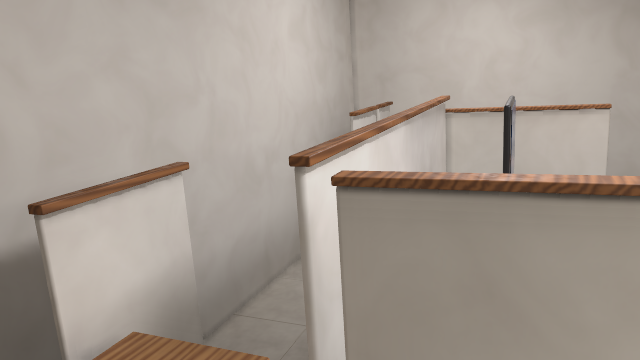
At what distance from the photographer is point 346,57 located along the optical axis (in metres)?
4.996

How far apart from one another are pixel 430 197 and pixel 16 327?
5.347 ft

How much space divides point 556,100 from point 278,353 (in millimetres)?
3458

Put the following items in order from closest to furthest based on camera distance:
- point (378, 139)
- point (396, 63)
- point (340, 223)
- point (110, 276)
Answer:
1. point (340, 223)
2. point (110, 276)
3. point (378, 139)
4. point (396, 63)

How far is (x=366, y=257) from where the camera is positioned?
1.236 meters

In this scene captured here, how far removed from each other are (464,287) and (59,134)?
166.9 cm

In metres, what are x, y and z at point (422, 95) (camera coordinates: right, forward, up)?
(1.047, 4.941, 0.863)

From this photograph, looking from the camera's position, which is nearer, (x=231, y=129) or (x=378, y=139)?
(x=378, y=139)

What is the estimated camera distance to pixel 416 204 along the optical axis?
45.42 inches

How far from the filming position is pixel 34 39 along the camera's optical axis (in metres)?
1.845

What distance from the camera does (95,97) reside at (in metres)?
2.112

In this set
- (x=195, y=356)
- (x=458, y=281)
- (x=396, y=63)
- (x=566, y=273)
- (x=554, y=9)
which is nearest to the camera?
(x=566, y=273)

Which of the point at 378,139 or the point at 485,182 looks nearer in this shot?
the point at 485,182

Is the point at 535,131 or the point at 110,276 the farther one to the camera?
the point at 535,131

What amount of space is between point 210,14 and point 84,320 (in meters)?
1.932

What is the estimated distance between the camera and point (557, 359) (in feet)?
3.626

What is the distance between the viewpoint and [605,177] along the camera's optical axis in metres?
1.018

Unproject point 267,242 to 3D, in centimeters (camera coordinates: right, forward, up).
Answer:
(-38.6, 356.1, -46.0)

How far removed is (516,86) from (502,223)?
3.912 m

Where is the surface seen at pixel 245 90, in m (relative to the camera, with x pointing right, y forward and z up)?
(-0.497, 3.230, 0.597)

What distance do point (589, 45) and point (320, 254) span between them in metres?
3.967

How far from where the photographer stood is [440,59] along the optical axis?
15.735 feet

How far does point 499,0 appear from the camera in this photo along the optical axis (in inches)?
176.33
